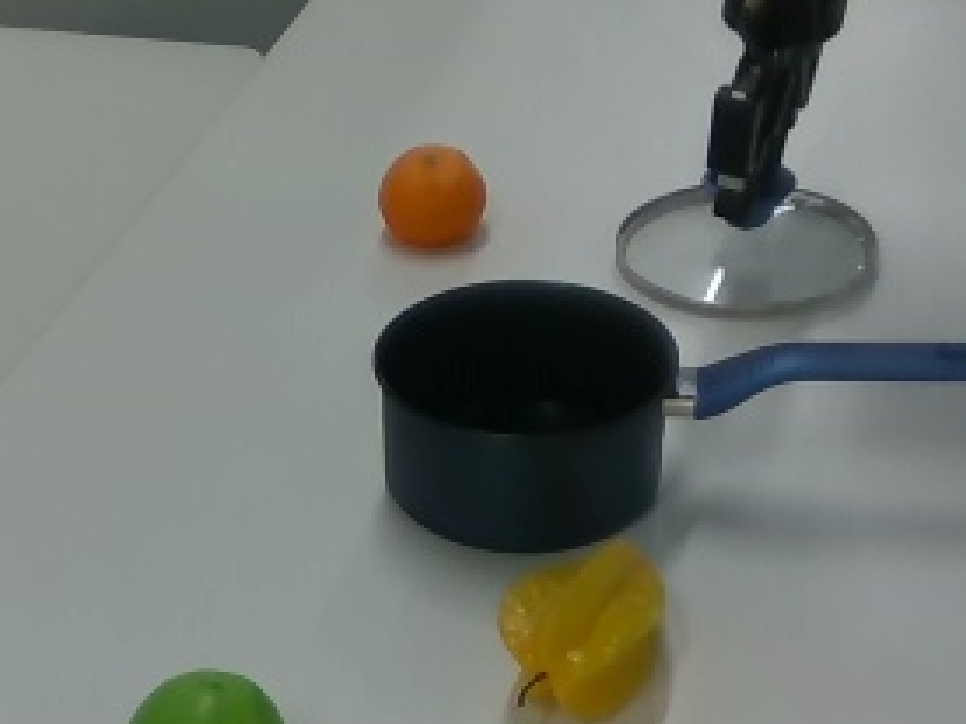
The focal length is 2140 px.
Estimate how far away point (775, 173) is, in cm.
143.0
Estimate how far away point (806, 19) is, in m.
1.299
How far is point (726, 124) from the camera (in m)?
1.325
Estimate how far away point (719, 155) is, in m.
1.345
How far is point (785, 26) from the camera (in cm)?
130.2
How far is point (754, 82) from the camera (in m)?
1.321
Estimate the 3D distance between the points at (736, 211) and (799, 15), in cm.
13.7
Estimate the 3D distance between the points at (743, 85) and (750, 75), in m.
0.012
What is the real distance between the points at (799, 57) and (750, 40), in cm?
5.6
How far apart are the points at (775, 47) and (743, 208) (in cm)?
11.5
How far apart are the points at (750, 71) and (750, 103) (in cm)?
3.1
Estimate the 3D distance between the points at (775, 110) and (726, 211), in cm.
7.4
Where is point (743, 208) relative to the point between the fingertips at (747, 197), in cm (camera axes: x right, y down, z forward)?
-1.0, 1.2, -3.2
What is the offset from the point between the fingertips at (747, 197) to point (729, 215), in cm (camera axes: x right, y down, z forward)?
-1.9, 1.6, -3.0
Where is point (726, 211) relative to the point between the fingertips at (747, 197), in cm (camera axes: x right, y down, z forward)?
-2.1, 1.4, -3.1
